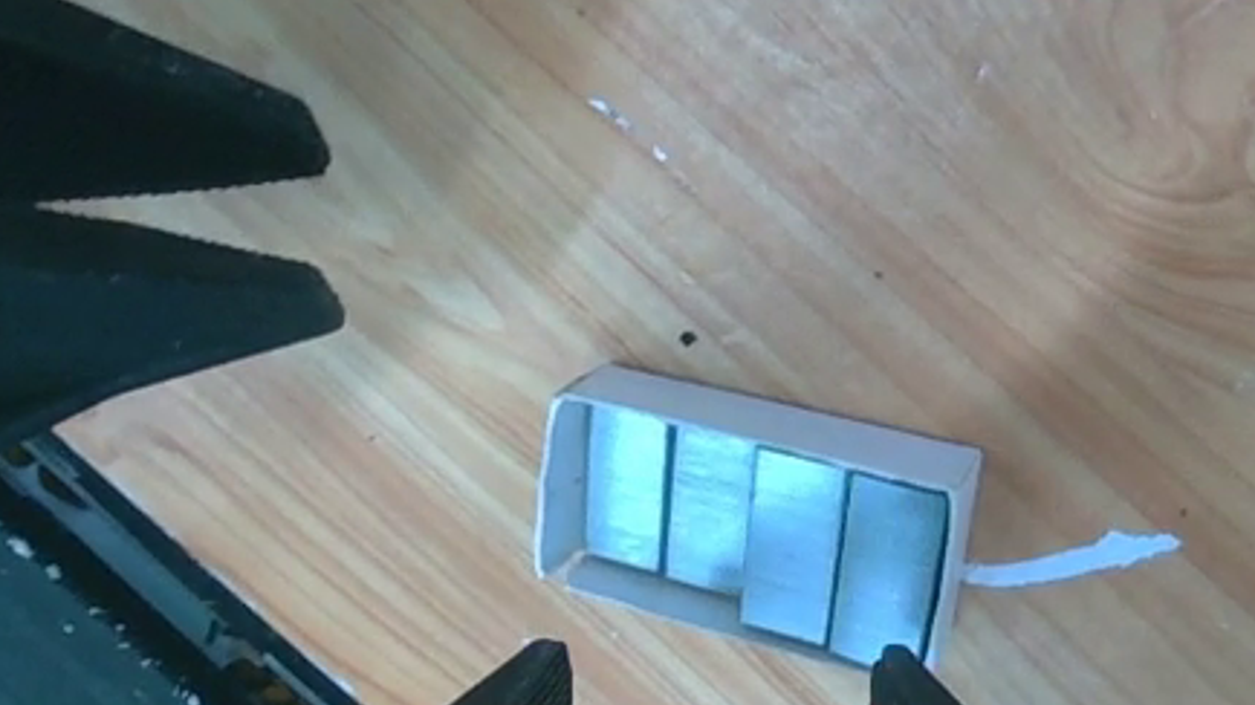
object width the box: 3 cm
